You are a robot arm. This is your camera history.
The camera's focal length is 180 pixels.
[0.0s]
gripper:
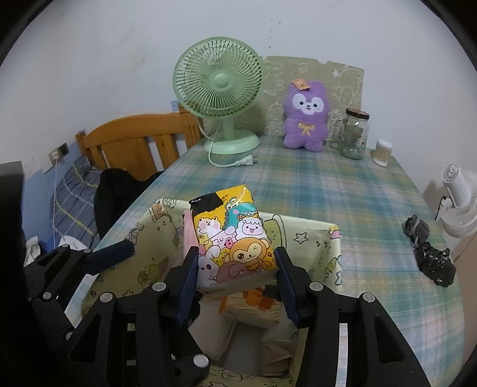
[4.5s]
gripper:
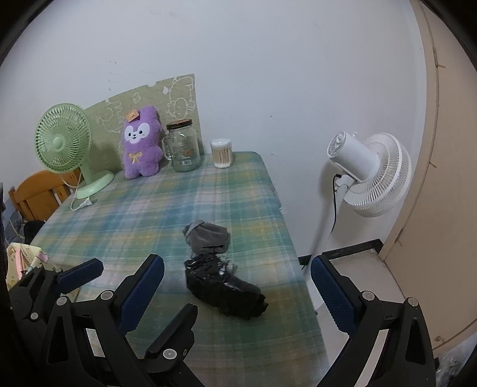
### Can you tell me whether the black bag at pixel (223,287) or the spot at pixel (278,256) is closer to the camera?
black bag at pixel (223,287)

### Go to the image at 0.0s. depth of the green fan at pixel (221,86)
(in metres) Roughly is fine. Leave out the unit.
0.35

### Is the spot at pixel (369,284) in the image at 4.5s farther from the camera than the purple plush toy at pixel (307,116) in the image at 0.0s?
yes

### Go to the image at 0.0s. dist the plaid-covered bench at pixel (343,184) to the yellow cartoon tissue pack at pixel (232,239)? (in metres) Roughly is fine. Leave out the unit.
0.35

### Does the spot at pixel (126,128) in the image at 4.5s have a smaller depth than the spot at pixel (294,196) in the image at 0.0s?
no

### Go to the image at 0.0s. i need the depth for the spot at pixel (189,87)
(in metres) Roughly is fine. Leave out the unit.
0.35

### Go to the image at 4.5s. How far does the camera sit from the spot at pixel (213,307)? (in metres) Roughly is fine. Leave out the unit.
0.19

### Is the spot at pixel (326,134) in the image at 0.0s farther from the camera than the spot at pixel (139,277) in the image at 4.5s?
yes

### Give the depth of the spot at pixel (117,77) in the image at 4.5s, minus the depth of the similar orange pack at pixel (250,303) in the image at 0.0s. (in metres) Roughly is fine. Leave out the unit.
0.25

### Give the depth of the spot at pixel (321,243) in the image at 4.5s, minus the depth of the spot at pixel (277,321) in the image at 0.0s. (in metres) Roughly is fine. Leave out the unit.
0.53

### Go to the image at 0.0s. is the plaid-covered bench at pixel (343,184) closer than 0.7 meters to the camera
yes

